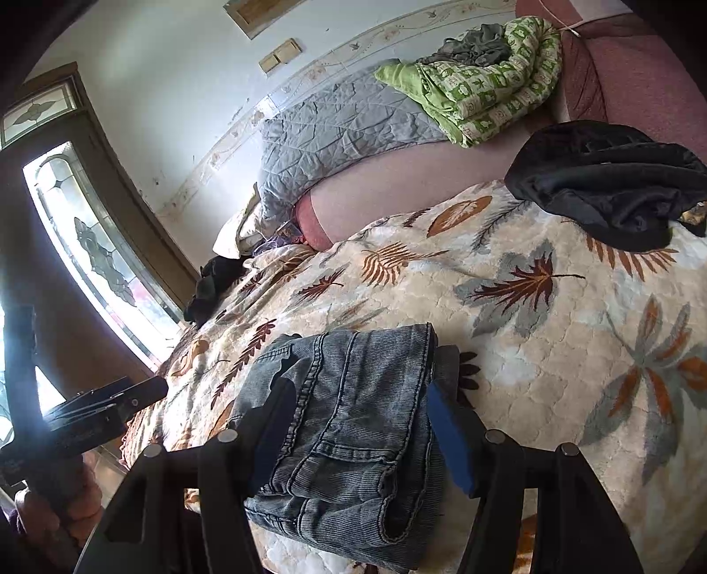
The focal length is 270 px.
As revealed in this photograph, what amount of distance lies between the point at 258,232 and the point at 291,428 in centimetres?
77.2

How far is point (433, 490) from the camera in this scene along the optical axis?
0.143m

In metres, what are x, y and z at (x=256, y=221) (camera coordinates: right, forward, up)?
(-0.337, 0.814, 0.297)

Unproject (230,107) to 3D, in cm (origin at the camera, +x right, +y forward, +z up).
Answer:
(-53.0, 78.9, 84.5)

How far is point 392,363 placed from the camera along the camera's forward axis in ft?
0.733

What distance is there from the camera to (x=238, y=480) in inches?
2.35

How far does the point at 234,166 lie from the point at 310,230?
0.587m

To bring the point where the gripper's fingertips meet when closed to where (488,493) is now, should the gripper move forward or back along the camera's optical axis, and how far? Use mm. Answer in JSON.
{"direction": "back", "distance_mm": 77}

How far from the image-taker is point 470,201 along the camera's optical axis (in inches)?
19.95

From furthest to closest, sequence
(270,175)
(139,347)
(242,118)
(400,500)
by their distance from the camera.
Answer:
1. (139,347)
2. (242,118)
3. (270,175)
4. (400,500)

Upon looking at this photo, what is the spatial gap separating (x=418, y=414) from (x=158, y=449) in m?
0.172

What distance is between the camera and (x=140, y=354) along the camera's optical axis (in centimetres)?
96.0

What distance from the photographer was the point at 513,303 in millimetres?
250

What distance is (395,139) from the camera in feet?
1.864

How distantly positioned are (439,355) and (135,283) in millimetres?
1410

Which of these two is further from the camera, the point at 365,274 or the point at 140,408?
the point at 365,274

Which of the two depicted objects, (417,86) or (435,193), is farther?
(435,193)

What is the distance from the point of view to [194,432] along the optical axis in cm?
35.9

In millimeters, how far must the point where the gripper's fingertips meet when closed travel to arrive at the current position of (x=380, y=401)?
96

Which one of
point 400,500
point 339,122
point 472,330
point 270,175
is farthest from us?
point 270,175

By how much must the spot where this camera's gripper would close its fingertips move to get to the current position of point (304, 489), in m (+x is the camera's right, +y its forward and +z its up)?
(-0.037, 0.020, -0.081)

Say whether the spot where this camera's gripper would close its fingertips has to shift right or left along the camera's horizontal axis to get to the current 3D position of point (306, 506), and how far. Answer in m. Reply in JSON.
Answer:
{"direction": "left", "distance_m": 0.037}

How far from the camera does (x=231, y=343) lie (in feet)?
1.777

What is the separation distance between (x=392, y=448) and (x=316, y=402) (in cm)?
8.2

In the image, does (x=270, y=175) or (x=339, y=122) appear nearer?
(x=339, y=122)

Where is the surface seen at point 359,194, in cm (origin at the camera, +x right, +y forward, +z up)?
(0.2, 67.5, 31.2)

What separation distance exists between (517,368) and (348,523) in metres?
0.173
